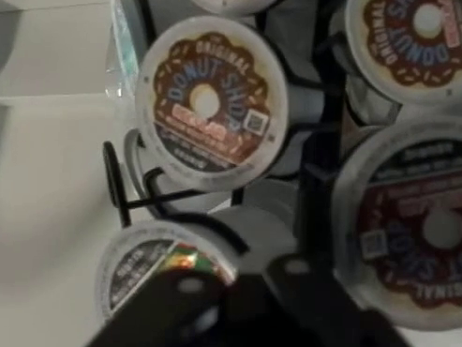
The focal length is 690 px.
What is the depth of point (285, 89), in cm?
17.2
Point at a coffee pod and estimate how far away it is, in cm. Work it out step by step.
Position in the image: (438, 192)
Edge pixels: (435, 114), (435, 330)
Size in pixels = 330 - 114 = 216 px
Real size ~ 5.0 cm
Distance = focal length * real size / size in pixels = 690 * 5.0 / 216 = 16.0 cm
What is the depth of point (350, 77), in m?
0.19
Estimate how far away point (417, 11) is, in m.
0.18
